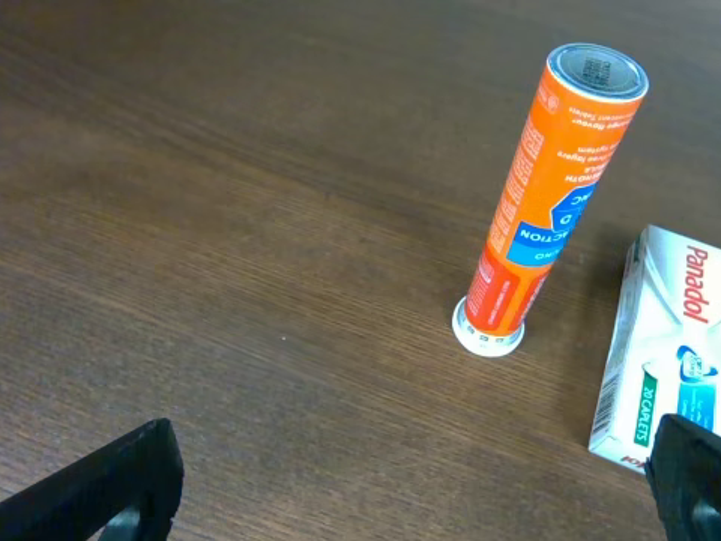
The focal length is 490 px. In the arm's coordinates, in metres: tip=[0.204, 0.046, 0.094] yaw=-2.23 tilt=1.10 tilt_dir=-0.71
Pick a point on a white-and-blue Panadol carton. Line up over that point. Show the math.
White-and-blue Panadol carton: pixel (675, 362)
Going straight down, the gripper lands at: (386, 533)
Gap right in the picture ~ 0.118 m
Gap up in the picture ~ 0.063 m
Picture right, in the arm's axes = (cos(yaw), sin(yaw)) = (cos(-2.23), sin(-2.23)) = (-0.612, -0.790)
Picture up, in the arm's axes = (-sin(yaw), cos(yaw)) = (0.790, -0.612)
Move = gap right * picture right + gap up * picture up = 0.118 * (-0.612, -0.790) + 0.063 * (0.790, -0.612) = (-0.022, -0.132) m
New position = tip + move = (0.204, 0.046) + (-0.022, -0.132) = (0.182, -0.086) m
Distance to move = sqrt((-0.022)**2 + (-0.132)**2) = 0.134 m
Already lined up (within 0.02 m)? 0.134 >= 0.02, so no
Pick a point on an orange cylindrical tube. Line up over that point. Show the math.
Orange cylindrical tube: pixel (594, 83)
Going straight down, the gripper lands at: (386, 533)
Gap right in the picture ~ 0.044 m
Gap up in the picture ~ 0.089 m
Picture right, in the arm's axes = (cos(yaw), sin(yaw)) = (cos(-2.23), sin(-2.23)) = (-0.612, -0.790)
Picture up, in the arm's axes = (-sin(yaw), cos(yaw)) = (0.790, -0.612)
Move = gap right * picture right + gap up * picture up = 0.044 * (-0.612, -0.790) + 0.089 * (0.790, -0.612) = (0.043, -0.089) m
New position = tip + move = (0.204, 0.046) + (0.043, -0.089) = (0.247, -0.043) m
Distance to move = sqrt(0.043**2 + (-0.089)**2) = 0.099 m
Already lined up (within 0.02 m)? 0.099 >= 0.02, so no
